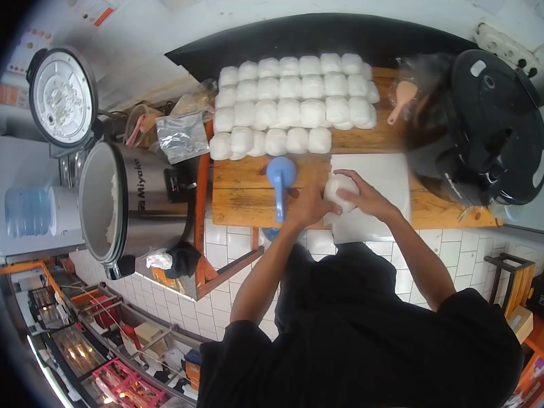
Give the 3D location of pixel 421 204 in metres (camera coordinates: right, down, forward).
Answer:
(0.500, 0.003, 0.576)

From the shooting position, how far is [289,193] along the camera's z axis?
0.672m

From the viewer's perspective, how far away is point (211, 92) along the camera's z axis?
2.511ft

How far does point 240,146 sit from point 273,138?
11.0 cm

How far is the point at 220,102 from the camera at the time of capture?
691 millimetres

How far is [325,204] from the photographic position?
0.452 metres

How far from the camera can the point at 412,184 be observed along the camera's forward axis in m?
0.585

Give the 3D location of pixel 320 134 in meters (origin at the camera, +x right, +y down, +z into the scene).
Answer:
(0.153, -0.224, 0.634)

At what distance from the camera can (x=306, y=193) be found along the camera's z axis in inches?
17.56

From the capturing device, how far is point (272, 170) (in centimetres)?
67.5

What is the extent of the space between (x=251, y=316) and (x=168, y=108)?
2.864 ft

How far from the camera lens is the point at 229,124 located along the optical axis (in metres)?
0.670

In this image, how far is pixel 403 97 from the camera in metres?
0.548

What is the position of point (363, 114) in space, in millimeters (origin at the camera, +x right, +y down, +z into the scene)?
(275, -278, 559)

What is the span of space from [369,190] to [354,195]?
37 millimetres
